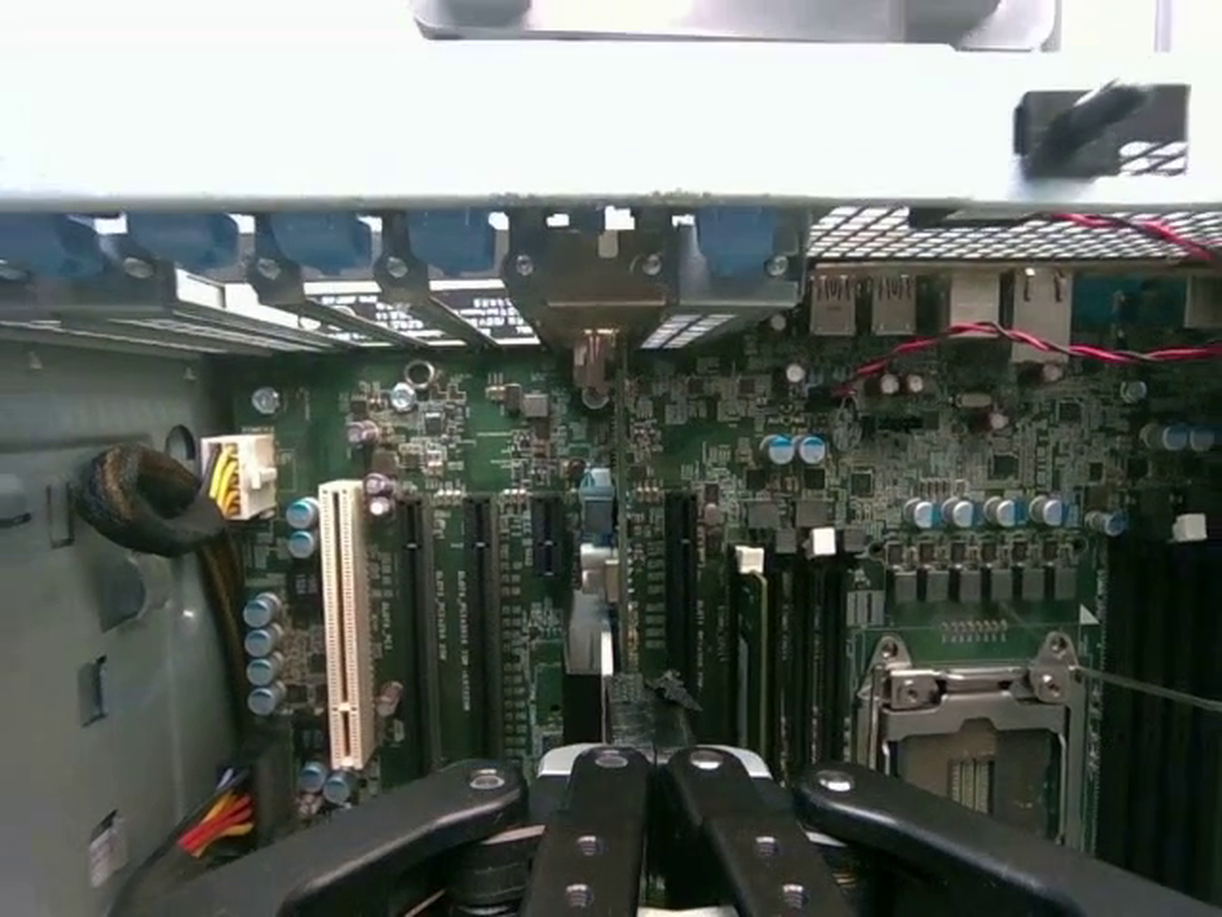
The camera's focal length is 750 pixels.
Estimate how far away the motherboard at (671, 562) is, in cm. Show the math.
Actual span ≈ 27.2 cm
Endpoints: (247, 562), (1106, 562)
Span in the image = 1106 - 247 = 859 px
Distance = focal length × actual span / span in the image = 750 × 27.2 / 859 = 23.7 cm
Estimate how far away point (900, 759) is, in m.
0.241
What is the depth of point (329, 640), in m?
0.222
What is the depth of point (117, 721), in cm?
18.2
